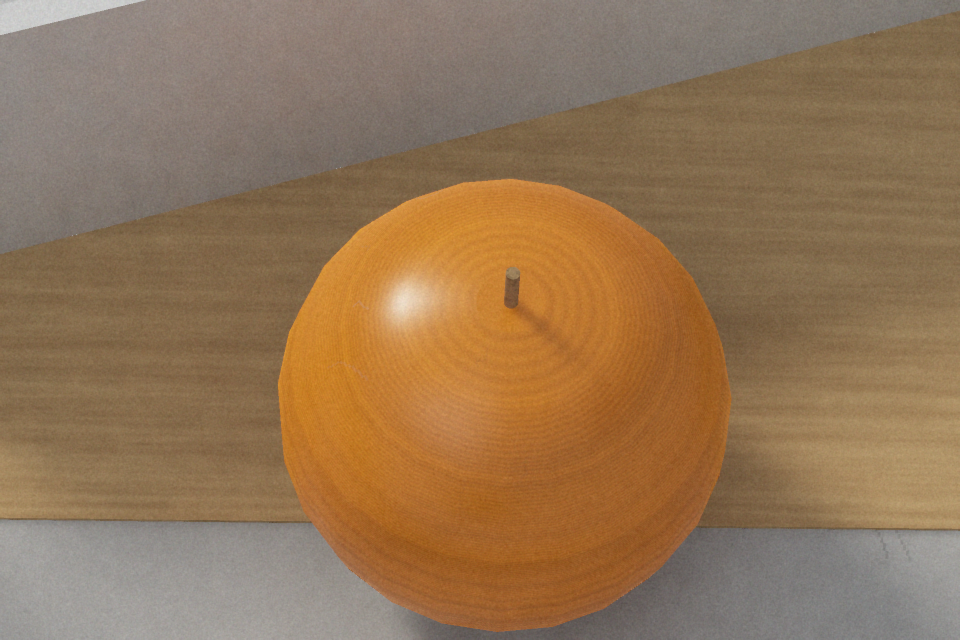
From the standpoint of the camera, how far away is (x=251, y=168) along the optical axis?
0.56 meters

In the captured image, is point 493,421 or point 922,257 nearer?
point 493,421

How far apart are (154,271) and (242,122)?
0.04m

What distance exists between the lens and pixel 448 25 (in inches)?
21.16

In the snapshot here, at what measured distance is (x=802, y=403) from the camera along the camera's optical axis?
546 millimetres

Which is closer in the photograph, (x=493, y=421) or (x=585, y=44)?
(x=493, y=421)

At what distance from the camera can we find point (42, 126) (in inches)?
20.63

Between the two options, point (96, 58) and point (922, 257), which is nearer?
point (96, 58)

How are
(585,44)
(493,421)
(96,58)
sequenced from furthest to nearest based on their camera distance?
(585,44)
(96,58)
(493,421)

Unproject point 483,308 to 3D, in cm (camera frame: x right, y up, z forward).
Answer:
(0.1, 0.2, 46.6)

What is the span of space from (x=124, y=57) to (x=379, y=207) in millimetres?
76

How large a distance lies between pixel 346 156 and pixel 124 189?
0.159ft

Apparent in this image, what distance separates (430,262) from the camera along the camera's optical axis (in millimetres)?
473

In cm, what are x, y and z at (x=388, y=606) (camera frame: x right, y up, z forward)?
(-1.8, -5.6, 52.3)

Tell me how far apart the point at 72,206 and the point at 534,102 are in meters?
0.10

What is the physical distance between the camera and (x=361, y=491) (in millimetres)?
471

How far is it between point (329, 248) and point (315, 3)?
0.210 feet

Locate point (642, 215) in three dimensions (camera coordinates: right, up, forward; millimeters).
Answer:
(34, 22, 567)

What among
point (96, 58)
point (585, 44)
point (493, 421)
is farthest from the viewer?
point (585, 44)

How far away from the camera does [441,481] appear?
463 millimetres

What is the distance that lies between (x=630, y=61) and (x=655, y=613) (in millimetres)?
122

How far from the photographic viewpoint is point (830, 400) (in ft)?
1.79

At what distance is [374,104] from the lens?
55.4 cm
